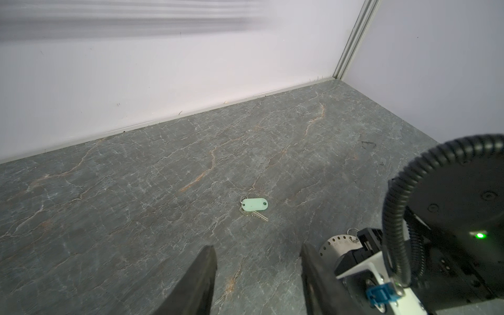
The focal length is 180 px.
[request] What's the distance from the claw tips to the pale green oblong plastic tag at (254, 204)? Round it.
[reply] 23 centimetres
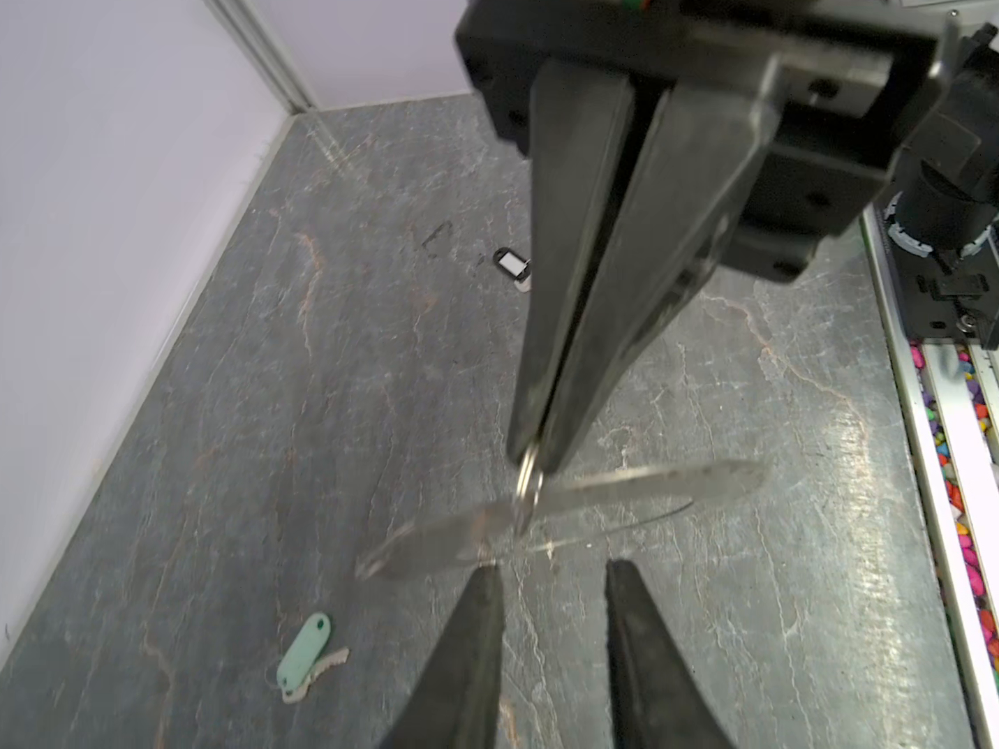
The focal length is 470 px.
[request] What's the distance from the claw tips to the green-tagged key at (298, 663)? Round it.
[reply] 36 centimetres
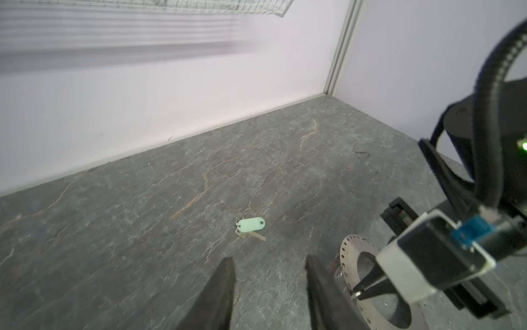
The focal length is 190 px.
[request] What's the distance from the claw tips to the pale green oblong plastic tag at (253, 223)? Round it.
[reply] 23 centimetres
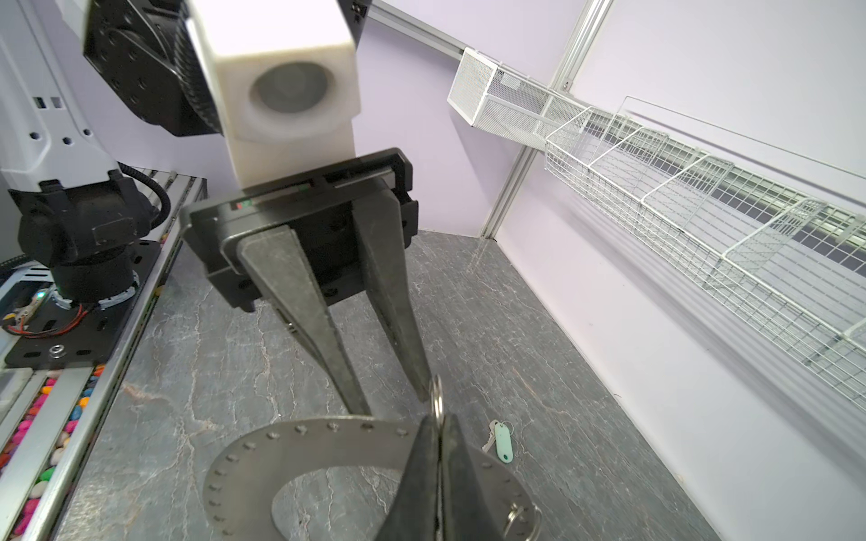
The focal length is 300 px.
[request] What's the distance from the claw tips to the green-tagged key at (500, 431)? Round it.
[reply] 38 centimetres
